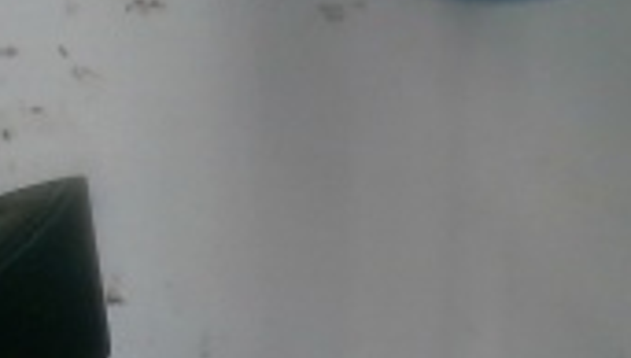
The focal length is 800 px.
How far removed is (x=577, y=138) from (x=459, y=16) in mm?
59

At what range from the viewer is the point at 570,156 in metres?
0.275

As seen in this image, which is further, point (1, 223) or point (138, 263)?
point (138, 263)

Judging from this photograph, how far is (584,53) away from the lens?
0.266 metres

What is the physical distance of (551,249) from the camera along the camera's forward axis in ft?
0.934

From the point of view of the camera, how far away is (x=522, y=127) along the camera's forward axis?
277 mm

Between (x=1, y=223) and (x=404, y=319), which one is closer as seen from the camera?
(x=1, y=223)

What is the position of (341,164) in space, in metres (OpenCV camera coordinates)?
(0.010, -0.005, 0.294)

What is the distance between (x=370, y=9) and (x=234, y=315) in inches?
5.11

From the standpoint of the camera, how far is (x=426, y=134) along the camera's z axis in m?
0.284

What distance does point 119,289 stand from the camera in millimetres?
327

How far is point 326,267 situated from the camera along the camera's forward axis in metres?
0.305

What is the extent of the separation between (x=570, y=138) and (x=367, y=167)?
7.3cm

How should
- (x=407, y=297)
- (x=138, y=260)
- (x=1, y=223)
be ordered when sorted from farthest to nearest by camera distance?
(x=138, y=260), (x=407, y=297), (x=1, y=223)

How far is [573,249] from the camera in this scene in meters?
0.283

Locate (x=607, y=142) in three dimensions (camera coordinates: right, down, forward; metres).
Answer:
(0.102, -0.013, 0.272)

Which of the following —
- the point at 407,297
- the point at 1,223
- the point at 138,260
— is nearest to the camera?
the point at 1,223

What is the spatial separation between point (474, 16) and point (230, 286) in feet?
0.452

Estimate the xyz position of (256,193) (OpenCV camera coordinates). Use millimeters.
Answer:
(-21, 6, 304)

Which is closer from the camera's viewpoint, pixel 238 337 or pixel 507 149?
pixel 507 149

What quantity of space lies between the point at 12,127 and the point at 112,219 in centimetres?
5.2

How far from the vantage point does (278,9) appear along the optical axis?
11.24 inches

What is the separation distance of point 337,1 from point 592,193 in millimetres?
112
